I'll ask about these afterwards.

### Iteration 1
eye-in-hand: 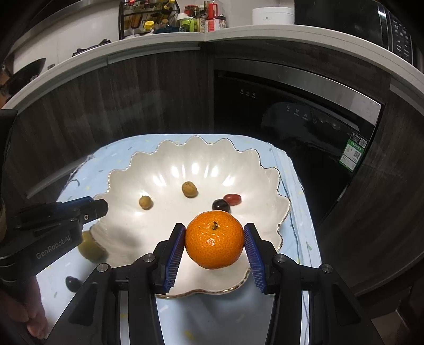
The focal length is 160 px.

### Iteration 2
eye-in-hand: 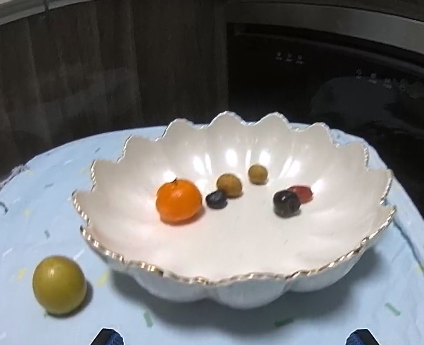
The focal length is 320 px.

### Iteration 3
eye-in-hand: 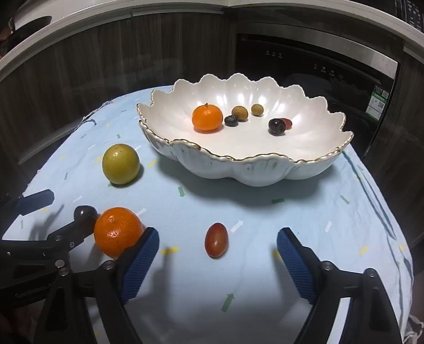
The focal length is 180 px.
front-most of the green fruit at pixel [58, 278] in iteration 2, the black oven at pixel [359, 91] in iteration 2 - the green fruit
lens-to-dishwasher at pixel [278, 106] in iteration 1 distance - 16 in
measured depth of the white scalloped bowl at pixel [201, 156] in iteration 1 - 13 in
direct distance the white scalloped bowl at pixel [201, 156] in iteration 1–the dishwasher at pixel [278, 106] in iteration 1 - 11 in
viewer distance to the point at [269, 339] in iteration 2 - 8 in
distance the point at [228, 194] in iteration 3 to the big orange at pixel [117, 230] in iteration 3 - 5 in
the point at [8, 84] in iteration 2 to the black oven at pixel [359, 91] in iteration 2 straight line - 26 in
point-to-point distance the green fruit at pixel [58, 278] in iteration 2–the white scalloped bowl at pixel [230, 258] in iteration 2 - 6 in
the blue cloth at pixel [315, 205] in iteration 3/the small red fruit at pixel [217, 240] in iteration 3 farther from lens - the blue cloth
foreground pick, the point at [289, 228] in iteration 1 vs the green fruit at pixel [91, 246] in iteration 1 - the green fruit at pixel [91, 246] in iteration 1
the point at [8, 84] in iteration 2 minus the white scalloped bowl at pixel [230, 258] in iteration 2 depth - 10 in
